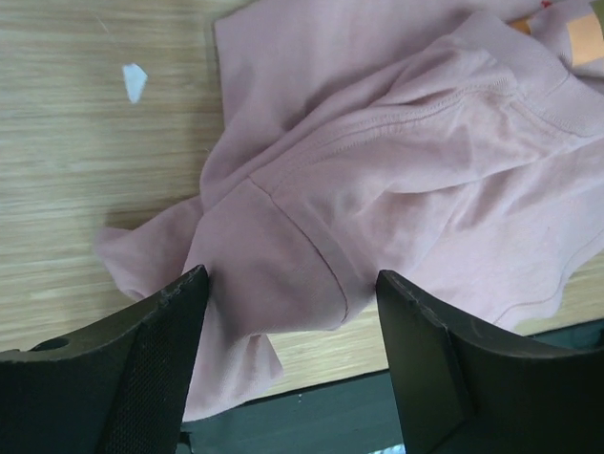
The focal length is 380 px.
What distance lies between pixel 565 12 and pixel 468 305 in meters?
0.202

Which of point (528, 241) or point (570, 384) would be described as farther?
point (528, 241)

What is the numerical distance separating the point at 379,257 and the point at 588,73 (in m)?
0.138

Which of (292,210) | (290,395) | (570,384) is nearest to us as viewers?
(570,384)

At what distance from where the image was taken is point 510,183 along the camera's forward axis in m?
0.214

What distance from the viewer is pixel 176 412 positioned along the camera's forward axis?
106 millimetres

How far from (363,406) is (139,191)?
25.1cm

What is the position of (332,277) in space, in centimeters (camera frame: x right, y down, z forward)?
(1.2, 1.9, 14.2)

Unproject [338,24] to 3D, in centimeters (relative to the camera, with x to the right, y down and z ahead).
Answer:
(1.7, -9.4, 17.3)

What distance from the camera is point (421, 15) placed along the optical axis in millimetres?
181

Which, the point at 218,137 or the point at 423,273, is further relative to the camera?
the point at 423,273

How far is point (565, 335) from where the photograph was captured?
0.361m

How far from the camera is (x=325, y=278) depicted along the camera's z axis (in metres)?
0.141

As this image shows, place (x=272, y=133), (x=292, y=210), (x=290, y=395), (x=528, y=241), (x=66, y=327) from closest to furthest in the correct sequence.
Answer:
(x=292, y=210) < (x=272, y=133) < (x=66, y=327) < (x=528, y=241) < (x=290, y=395)

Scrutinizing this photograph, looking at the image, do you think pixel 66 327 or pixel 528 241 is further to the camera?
pixel 528 241

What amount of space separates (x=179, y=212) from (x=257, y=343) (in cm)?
7.5

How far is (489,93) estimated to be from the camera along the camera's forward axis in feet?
0.551

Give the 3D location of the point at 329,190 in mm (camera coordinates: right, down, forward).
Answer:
(11, -14, 149)

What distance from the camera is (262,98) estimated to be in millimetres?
173

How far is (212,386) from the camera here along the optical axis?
0.509 ft

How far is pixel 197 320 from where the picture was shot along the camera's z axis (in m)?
0.130

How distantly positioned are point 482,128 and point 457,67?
3.9 centimetres

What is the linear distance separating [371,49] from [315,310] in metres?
0.128
